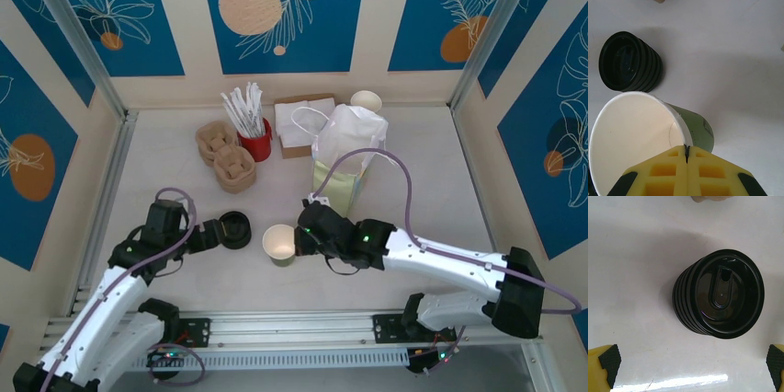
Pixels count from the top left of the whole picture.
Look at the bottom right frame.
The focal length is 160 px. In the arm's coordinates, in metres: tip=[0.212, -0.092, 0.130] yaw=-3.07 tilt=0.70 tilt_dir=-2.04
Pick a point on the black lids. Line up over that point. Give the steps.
Black lids: pixel (718, 294)
Spot straight below the gripper: (654, 332)
Gap right in the image ≈ 0.061 m
Gap up in the image ≈ 0.044 m
Image right, in the arm's axes = (cos(yaw), sin(yaw)) = (cos(-3.07), sin(-3.07)) = (-0.997, -0.072)
Image up, in the arm's axes = (-sin(yaw), cos(yaw)) = (0.072, -0.997)
Move = gap right * image right + gap up * image up = 0.061 * (-0.997, -0.072) + 0.044 * (0.072, -0.997) = (-0.058, -0.048) m
Goal = tip + move = (0.212, -0.092) + (-0.058, -0.048) = (0.154, -0.140) m
Distance to move = sqrt((-0.058)^2 + (-0.048)^2) = 0.075 m
Already lined up (within 0.02 m)? 0.075 >= 0.02, so no
